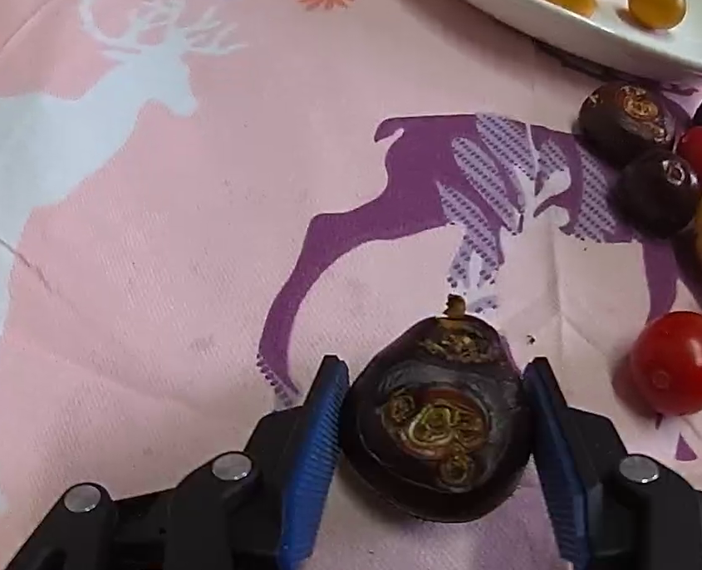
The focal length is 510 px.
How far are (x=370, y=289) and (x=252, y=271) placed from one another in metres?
0.034

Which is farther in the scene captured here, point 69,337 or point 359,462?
point 69,337

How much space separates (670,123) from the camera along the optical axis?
6.63 inches

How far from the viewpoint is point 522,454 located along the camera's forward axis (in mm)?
98

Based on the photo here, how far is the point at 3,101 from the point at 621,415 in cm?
25.4

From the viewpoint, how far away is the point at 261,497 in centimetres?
7.8

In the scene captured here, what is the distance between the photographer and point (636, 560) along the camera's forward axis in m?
0.054

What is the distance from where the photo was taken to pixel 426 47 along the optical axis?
0.689ft

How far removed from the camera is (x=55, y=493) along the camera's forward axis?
0.104 m

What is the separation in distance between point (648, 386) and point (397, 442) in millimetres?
72

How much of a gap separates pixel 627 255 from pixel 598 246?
0.037 feet

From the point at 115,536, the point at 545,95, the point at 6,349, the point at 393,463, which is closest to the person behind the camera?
the point at 115,536

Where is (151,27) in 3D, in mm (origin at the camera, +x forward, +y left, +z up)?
(210, 101, 120)

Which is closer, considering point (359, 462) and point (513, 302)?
point (359, 462)

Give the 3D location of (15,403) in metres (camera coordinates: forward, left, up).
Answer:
(0.114, 0.092, -0.033)

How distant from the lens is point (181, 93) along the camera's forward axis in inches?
7.28

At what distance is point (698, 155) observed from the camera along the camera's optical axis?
0.525ft
